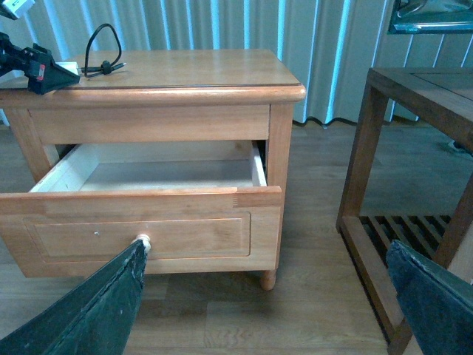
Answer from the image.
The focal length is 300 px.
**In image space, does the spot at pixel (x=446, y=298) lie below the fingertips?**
yes

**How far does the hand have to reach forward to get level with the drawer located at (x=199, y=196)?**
roughly 231 mm

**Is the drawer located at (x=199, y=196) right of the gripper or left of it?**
left

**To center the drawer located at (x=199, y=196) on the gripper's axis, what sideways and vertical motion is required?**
left 55 mm, down 130 mm

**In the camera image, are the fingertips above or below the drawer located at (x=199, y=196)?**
below

